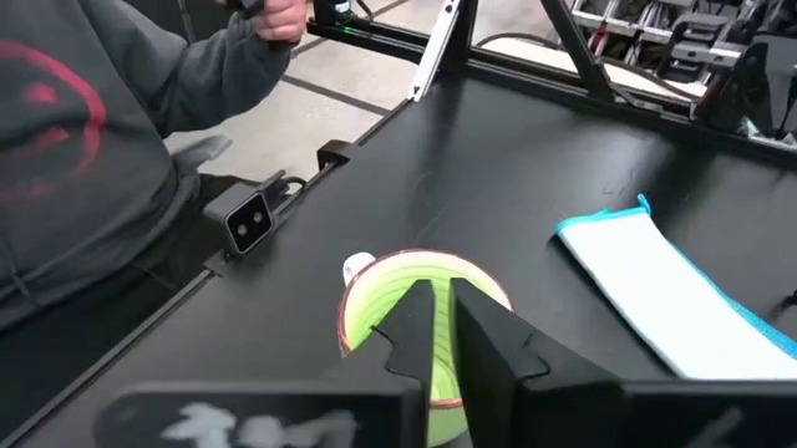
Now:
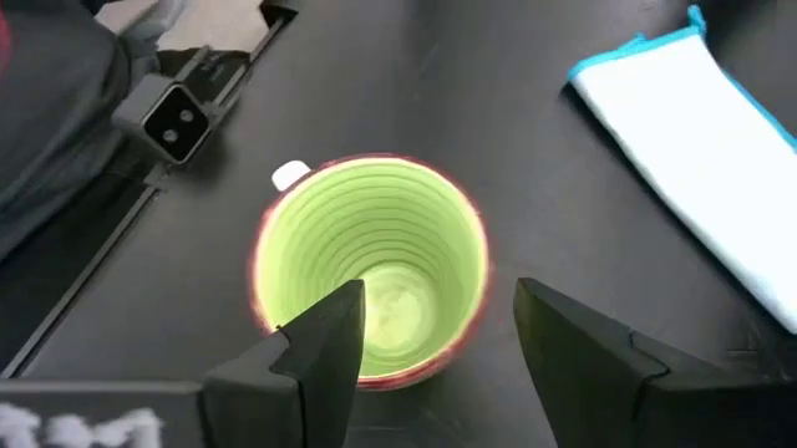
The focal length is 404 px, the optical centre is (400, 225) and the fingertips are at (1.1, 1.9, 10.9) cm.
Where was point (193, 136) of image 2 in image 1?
[256, 234]
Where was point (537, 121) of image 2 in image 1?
[530, 258]
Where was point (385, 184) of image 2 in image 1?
[433, 273]
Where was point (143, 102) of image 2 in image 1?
[231, 202]
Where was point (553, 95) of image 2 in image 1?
[543, 243]
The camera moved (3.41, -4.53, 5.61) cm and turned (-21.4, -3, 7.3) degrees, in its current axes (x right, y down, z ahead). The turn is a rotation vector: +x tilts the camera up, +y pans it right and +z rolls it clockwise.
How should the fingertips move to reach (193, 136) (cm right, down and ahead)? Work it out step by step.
Match in image 1: (256, 234)
Lens distortion: small
Corrected for the turn = (256, 234) rotated by (21.4, 3, -7.3) degrees = (265, 97)
Shift in x = 265 - 193 = 72 px
Pixels from centre = 265 - 400 = -135 px
Depth = (focal length * move right - pixels from centre * move ahead) / shift = (404 * 3.41 - (-135) * 5.61) / 72 = (1377.64 - (-757.35)) / 72 = 2134.99 / 72 = 29.7 cm
Right of the camera = (x - centre x) * depth / focal length = (193 - 400) * 29.7 / 404 = -15.2 cm
Down from the camera = (y - centre y) * depth / focal length = (136 - 225) * 29.7 / 404 = -6.5 cm
From the fingertips = (right, down, depth) - fingertips = (-15.2, -6.5, 29.7) - (1.1, 1.9, 10.9) = (-16.3, -8.4, 18.8) cm
Between the fingers? no
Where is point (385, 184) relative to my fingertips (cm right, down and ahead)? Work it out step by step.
Match in image 1: (433, 273)
Lens distortion: small
Corrected for the turn = (433, 273) rotated by (21.4, 3, -7.3) degrees = (452, 114)
Shift in y = 114 - 184 = -70 px
Pixels from centre = 114 - 225 = -111 px
Depth = (focal length * move down - pixels from centre * move ahead) / shift = (404 * (-4.53) - (-111) * 5.61) / (-70) = (-1830.12 - (-622.71)) / (-70) = -1207.41 / (-70) = 17.2 cm
Right of the camera = (x - centre x) * depth / focal length = (385 - 400) * 17.2 / 404 = -0.6 cm
Down from the camera = (y - centre y) * depth / focal length = (184 - 225) * 17.2 / 404 = -1.7 cm
From the fingertips = (right, down, depth) - fingertips = (-0.6, -1.7, 17.2) - (1.1, 1.9, 10.9) = (-1.7, -3.6, 6.3) cm
Between the fingers? no
